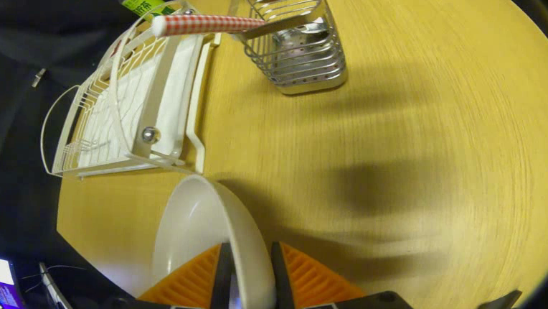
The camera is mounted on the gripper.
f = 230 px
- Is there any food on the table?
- No, there is no food on the table.
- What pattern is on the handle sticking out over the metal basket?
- red and white checks
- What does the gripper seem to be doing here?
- gripping a white dish
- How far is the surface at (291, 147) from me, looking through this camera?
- 19.9 cm
